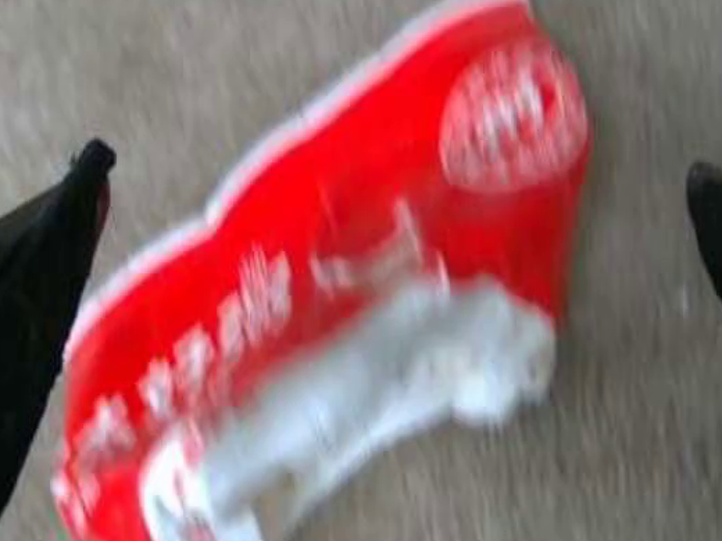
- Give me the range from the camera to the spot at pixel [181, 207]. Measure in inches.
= 8.5
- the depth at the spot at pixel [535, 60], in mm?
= 164
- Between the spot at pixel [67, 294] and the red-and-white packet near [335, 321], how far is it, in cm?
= 7.0
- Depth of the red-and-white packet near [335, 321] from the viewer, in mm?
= 163
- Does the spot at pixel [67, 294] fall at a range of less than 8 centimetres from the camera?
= No.
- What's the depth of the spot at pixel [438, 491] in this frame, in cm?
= 18.0
